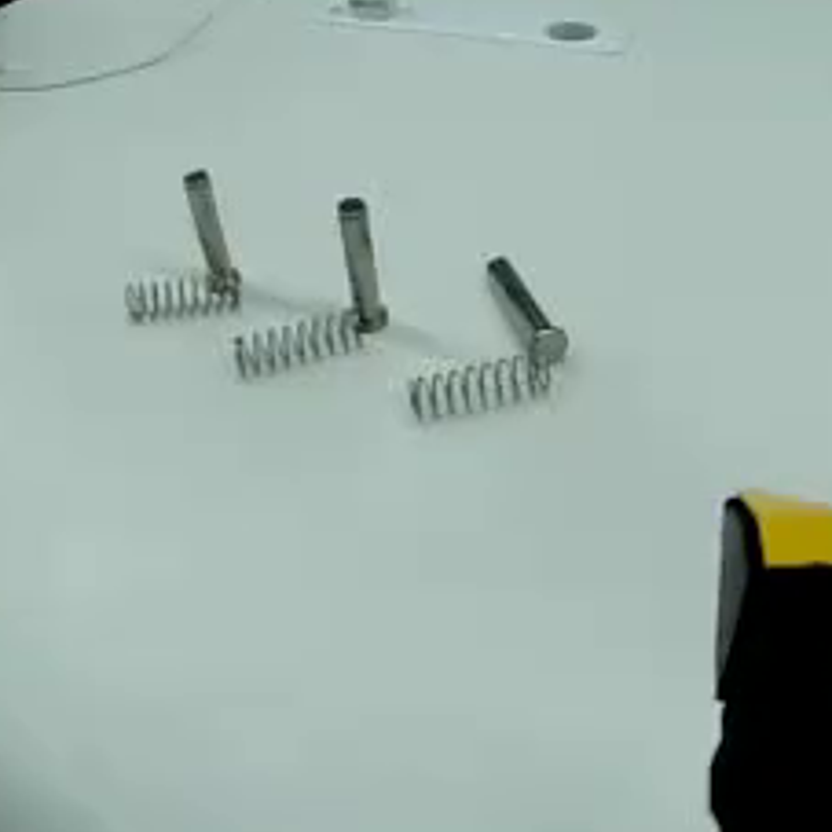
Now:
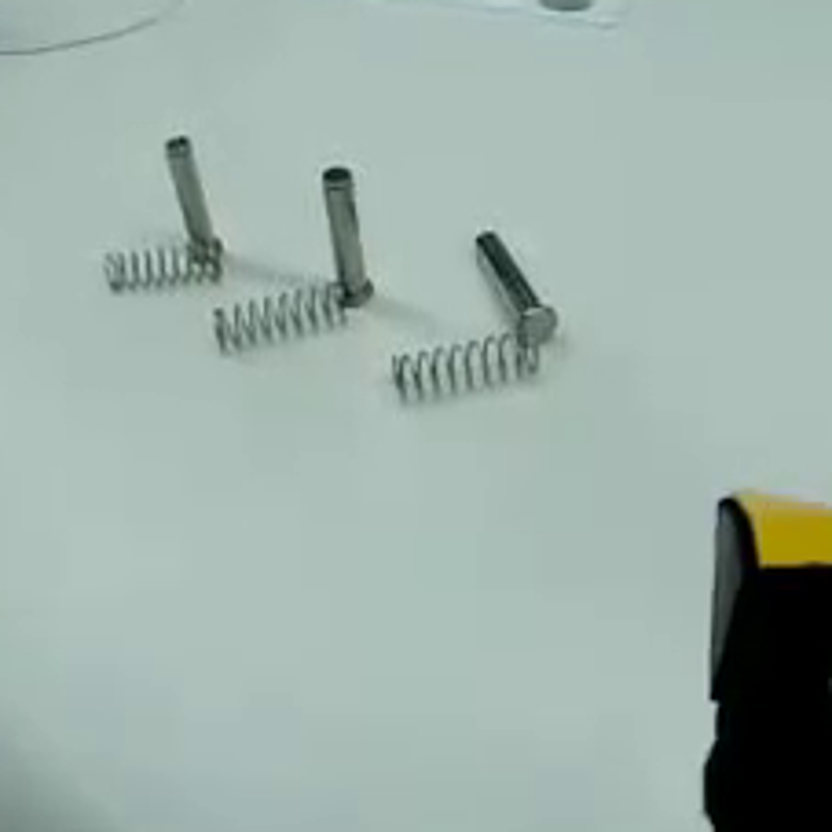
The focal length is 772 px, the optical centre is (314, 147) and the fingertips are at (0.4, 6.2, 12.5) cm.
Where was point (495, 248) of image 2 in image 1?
[506, 273]
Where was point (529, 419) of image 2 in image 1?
[541, 435]
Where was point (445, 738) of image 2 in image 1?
[459, 743]
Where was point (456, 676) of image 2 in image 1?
[470, 682]
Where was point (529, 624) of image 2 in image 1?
[541, 631]
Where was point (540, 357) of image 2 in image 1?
[552, 376]
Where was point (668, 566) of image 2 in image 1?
[676, 574]
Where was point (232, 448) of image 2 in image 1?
[251, 470]
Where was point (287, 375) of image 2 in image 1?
[302, 397]
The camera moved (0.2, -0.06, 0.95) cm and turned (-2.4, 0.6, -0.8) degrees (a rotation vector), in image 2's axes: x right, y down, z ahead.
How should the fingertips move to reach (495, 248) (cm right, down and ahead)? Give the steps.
In image 1: (506, 273)
Lens distortion: small
Corrected for the turn = (506, 273) rotated by (2.4, -0.6, 0.8) degrees = (495, 242)
Shift in y = 242 - 248 = -6 px, too small to triangulate
Estimated depth: about 30.6 cm
Right of the camera: about 7.4 cm
Down from the camera: about 4.1 cm
Offset = (right, down, depth) - fingertips = (7.4, 4.1, 30.6) - (0.4, 6.2, 12.5) = (7.0, -2.1, 18.1) cm
Between the fingers? no
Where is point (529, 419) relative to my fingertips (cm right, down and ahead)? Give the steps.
In image 1: (541, 435)
Lens distortion: too large to triangulate
Estimated depth: about 24.2 cm
Right of the camera: about 7.3 cm
Down from the camera: about 9.2 cm
Offset = (right, down, depth) - fingertips = (7.3, 9.2, 24.2) - (0.4, 6.2, 12.5) = (6.9, 3.0, 11.7) cm
Between the fingers? no
